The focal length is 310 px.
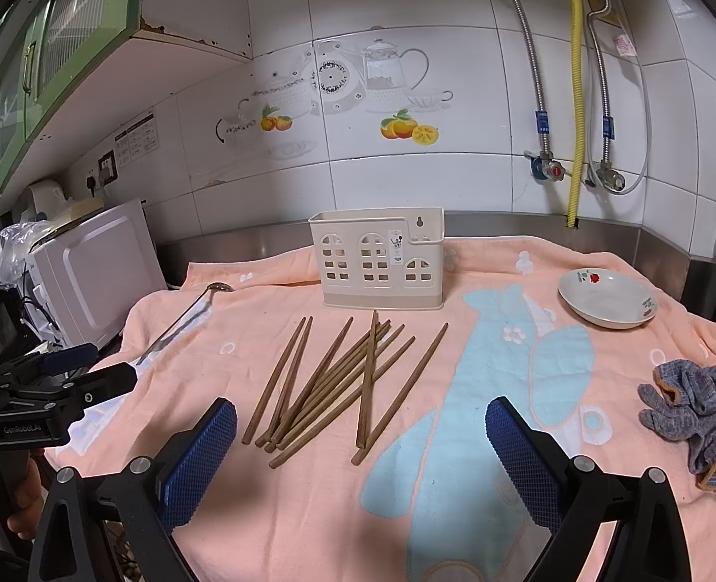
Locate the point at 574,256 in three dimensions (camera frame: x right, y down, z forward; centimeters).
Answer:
(39.1, -6.9, 45.8)

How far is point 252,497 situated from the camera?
0.208m

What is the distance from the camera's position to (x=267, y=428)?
0.274 m

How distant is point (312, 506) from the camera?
0.201 metres

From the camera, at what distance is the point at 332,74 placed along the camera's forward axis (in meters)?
0.451

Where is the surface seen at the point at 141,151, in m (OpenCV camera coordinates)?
(-0.532, -0.358, 0.567)

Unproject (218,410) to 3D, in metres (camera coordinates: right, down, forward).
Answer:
(-0.048, 0.040, 0.092)

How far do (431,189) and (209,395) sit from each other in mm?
477

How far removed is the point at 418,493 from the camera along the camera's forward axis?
0.204m

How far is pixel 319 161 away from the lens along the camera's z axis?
535 millimetres

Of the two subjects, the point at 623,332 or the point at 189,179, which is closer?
the point at 623,332

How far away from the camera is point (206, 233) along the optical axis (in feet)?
2.116

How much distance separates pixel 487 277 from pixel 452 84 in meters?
0.352

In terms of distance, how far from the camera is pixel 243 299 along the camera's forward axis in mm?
552

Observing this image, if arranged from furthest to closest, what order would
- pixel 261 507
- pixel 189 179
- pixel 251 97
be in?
pixel 189 179
pixel 251 97
pixel 261 507

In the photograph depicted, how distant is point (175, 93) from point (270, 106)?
0.843 feet

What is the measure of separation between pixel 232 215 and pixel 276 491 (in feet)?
1.830

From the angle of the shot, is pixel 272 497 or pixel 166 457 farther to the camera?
pixel 272 497

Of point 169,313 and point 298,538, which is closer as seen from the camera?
point 298,538

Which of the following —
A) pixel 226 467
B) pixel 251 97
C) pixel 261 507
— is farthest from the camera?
pixel 251 97

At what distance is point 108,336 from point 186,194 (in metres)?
0.356

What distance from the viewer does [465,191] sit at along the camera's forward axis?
51.0 cm

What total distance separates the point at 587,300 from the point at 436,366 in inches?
11.92
